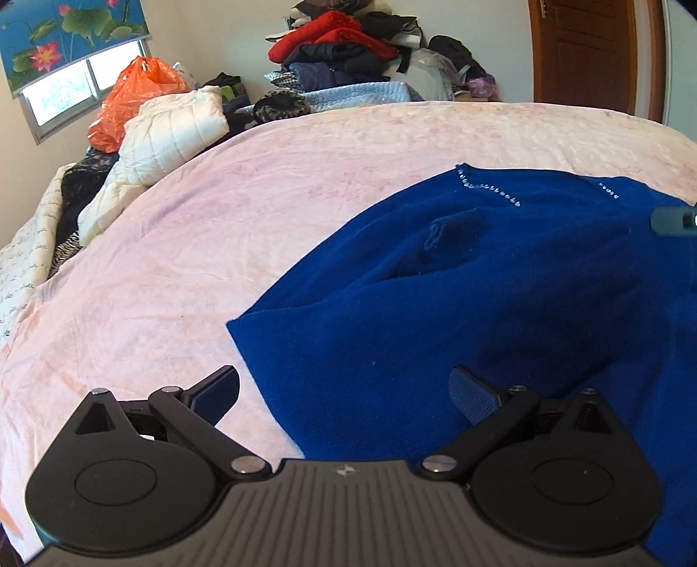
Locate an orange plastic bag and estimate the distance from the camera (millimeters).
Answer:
(131, 100), 721 millimeters

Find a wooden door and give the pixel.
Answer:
(588, 48)

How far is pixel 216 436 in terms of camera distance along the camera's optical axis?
2.67 inches

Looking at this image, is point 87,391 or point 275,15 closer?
point 87,391

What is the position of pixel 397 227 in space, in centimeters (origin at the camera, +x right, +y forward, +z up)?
(4.7, 28.0, 5.3)

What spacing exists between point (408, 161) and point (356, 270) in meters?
0.237

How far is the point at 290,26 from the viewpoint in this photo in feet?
5.745

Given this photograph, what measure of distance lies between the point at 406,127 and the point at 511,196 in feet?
0.965

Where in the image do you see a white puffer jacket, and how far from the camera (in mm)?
(174,131), 620 mm

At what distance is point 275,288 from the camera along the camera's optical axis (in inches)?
10.66

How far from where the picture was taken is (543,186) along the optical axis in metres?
0.310

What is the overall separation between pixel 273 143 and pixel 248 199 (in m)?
0.217

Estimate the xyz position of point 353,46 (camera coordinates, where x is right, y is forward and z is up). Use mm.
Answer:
(50, 1372, 1283)

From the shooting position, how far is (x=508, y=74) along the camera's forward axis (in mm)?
1755

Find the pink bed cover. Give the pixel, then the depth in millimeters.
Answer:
[218,227], 381 millimeters

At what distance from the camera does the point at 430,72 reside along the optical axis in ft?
5.058

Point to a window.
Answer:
(65, 92)

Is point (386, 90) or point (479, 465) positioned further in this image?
point (386, 90)

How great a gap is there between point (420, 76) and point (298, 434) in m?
1.969

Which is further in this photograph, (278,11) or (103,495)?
(278,11)

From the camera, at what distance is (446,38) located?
1.640 m

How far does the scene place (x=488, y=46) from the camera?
1646 millimetres
